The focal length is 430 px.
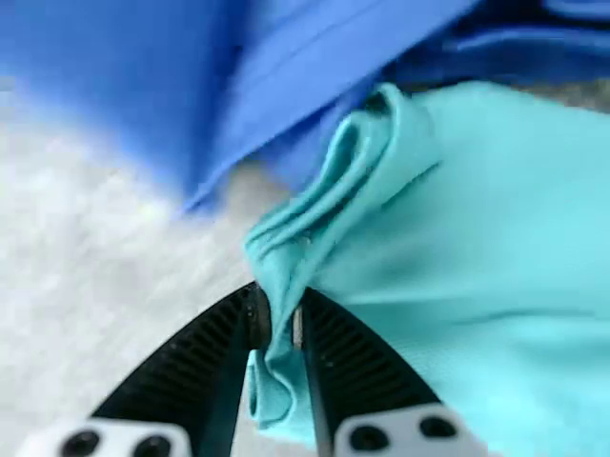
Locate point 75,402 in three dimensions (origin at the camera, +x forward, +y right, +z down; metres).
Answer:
(0.169, -0.084, 0.070)

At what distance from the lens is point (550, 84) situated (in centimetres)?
12.2

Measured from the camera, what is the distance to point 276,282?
12.3 cm

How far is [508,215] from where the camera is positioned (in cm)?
13.0

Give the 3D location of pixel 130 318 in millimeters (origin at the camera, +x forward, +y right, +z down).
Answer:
(154, -58, 34)

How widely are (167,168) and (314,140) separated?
0.146 feet

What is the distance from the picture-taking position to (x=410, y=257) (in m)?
0.135

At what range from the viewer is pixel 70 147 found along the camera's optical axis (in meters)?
0.127

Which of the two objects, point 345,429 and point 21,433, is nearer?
point 345,429

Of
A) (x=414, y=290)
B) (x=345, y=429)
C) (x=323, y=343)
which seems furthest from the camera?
(x=414, y=290)

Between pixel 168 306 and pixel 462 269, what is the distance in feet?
0.327

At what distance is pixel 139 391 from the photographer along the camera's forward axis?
0.086 m

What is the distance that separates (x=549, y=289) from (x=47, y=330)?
0.171 metres

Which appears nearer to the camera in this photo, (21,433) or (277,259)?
(277,259)

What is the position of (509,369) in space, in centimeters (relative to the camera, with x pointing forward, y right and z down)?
(14.5, 7.2, 4.9)

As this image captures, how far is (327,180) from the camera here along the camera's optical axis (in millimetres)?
119

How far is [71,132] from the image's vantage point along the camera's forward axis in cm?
12.5

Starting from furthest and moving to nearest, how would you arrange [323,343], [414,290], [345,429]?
1. [414,290]
2. [323,343]
3. [345,429]

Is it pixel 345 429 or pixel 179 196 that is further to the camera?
pixel 179 196

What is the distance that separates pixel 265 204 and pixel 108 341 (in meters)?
0.079

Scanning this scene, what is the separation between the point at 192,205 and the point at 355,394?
77 millimetres

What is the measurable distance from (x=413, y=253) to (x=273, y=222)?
0.046 meters

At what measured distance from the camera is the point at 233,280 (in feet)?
0.489
